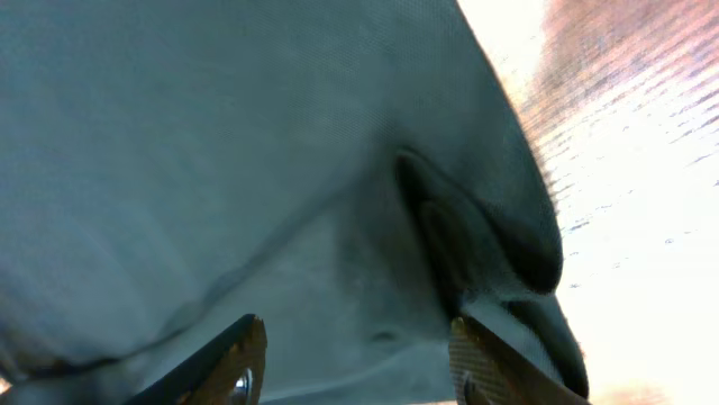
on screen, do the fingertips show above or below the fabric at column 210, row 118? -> below
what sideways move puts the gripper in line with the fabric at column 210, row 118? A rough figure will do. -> left: 6 centimetres
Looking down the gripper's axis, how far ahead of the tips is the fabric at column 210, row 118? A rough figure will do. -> 7 centimetres
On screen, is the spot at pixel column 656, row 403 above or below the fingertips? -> below
